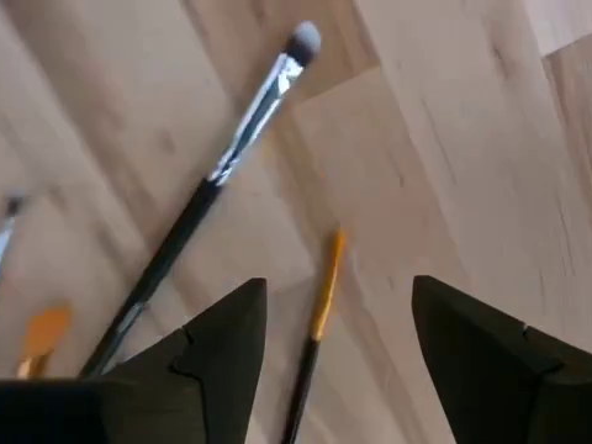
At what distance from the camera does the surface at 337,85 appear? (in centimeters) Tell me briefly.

The surface at 337,85 appears at a camera distance of 11.7 cm.

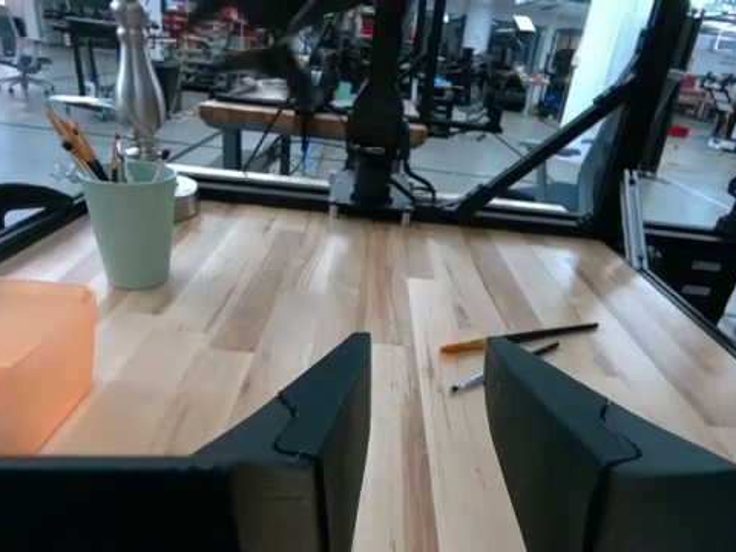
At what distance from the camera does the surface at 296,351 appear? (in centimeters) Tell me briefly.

The surface at 296,351 appears at a camera distance of 41.9 cm.

